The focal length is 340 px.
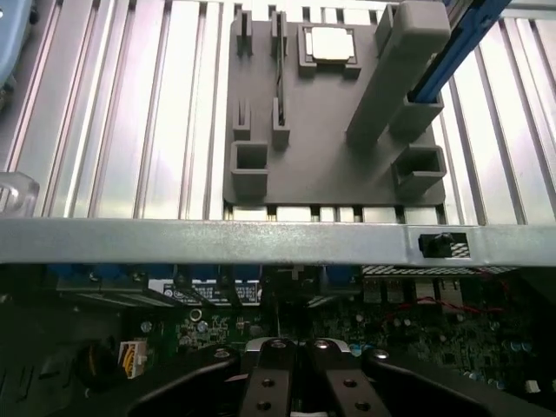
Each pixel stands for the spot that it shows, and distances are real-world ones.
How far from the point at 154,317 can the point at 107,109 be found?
0.702 ft

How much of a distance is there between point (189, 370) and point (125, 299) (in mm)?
119

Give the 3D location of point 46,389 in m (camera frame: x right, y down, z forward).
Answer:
(-0.112, 0.086, 0.164)

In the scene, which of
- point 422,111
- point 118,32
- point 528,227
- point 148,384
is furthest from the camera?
point 118,32

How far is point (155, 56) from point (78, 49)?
0.261 ft

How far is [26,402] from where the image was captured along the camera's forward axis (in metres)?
0.151

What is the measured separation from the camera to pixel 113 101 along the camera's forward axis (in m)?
0.344

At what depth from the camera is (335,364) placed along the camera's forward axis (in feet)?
0.319

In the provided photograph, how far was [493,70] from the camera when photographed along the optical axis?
15.24 inches

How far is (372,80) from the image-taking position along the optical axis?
0.859 ft

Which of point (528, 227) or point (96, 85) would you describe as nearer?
point (528, 227)

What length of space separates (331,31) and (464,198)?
0.722 ft

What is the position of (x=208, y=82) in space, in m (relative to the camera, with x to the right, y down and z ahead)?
(-0.073, -0.137, 0.357)

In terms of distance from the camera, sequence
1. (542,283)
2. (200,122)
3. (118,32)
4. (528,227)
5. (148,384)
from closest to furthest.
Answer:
(148,384), (528,227), (542,283), (200,122), (118,32)

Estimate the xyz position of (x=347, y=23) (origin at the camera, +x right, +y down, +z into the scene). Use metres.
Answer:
(0.082, -0.220, 0.396)

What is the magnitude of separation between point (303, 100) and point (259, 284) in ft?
0.782

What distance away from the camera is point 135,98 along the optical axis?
345mm

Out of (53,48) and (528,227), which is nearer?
(528,227)

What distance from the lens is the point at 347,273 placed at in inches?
6.25

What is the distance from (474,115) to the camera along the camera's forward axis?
364 mm

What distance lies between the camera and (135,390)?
81mm

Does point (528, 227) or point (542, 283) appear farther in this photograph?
point (542, 283)

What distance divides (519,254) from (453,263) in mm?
27
